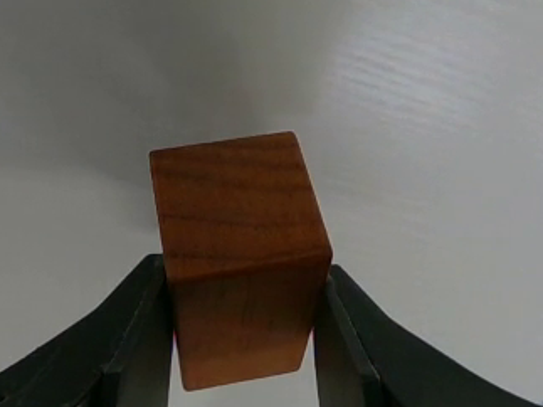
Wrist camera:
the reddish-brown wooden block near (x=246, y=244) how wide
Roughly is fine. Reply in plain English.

The breadth of the reddish-brown wooden block near (x=246, y=244) is about 0.03 meters.

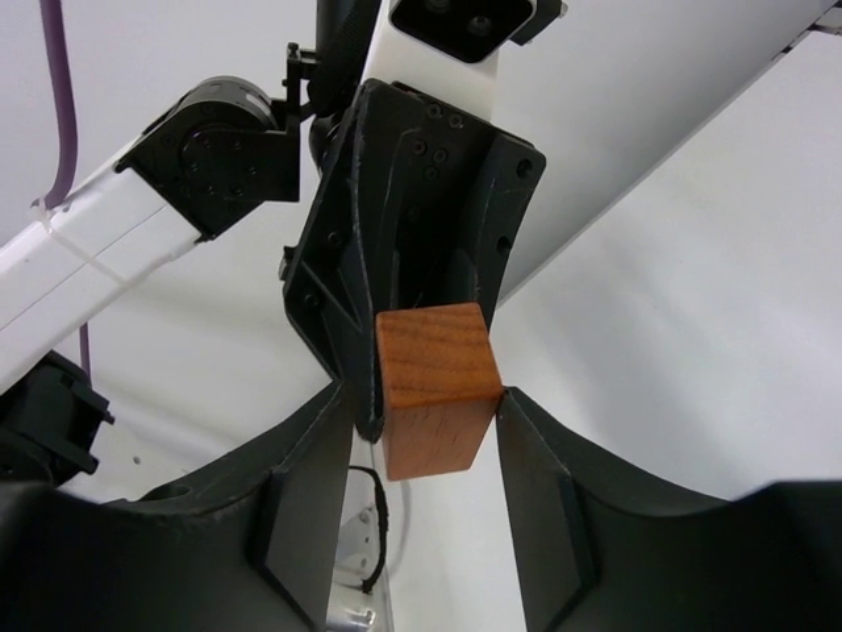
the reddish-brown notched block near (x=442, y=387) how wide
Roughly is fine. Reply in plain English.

The breadth of the reddish-brown notched block near (x=442, y=387) is about 0.03 meters.

